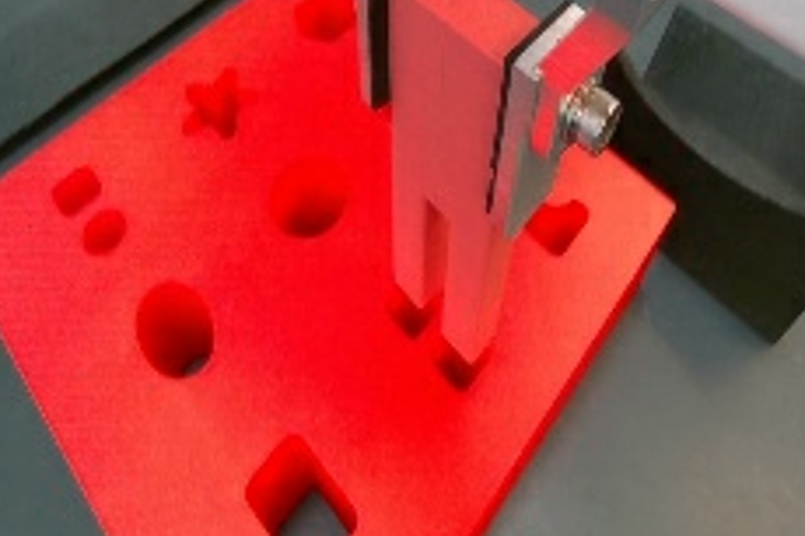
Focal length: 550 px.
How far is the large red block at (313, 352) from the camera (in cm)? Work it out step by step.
True size ≈ 23.4 cm
Opposite edges: (42, 148), (503, 496)
Apparent size = √((503 − 42)² + (496 − 148)²) = 578 px
Depth = focal length × true size / apparent size = 550 × 23.4 / 578 = 22.3 cm
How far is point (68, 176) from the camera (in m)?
0.246
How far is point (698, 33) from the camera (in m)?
0.323
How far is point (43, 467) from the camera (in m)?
0.238
